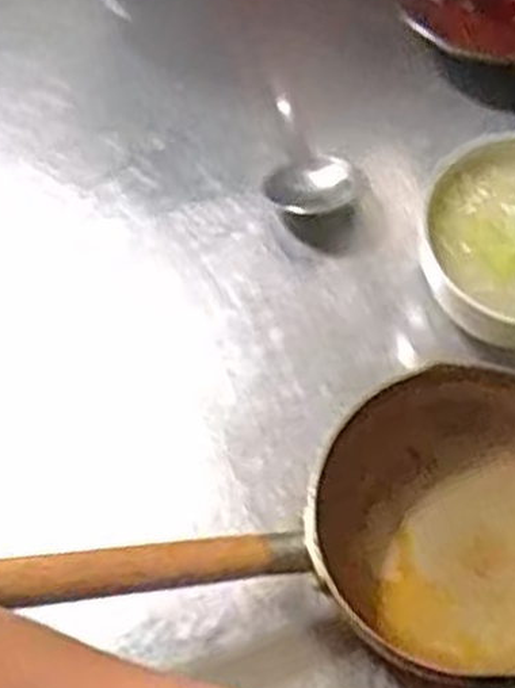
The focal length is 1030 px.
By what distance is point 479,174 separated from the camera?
67.1cm

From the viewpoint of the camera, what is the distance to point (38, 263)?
733 millimetres

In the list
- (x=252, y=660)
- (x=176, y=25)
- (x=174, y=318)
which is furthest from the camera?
(x=176, y=25)

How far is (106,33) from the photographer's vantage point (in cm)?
80.8

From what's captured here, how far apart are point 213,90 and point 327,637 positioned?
0.412 m

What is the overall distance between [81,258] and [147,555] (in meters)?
0.266

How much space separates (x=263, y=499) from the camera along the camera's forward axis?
646mm

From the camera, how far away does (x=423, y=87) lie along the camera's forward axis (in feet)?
2.529

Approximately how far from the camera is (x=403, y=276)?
0.695 m

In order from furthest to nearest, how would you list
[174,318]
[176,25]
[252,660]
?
[176,25] > [174,318] > [252,660]

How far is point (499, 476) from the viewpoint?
0.620 meters

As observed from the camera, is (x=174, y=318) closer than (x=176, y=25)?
Yes

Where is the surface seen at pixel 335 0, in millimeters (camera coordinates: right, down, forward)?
(60, -259, 783)

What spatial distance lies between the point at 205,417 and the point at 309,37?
1.014ft

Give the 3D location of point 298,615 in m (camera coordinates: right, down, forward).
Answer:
(0.024, 0.157, 0.592)

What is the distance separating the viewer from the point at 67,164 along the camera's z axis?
2.503 feet

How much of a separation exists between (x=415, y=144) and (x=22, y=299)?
0.299 meters

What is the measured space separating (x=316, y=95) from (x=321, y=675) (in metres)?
0.420

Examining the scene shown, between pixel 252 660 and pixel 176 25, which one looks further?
pixel 176 25

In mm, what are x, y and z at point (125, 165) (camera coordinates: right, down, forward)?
(-92, -127, 760)

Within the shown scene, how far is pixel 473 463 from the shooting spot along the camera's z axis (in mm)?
625

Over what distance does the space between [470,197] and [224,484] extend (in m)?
0.244
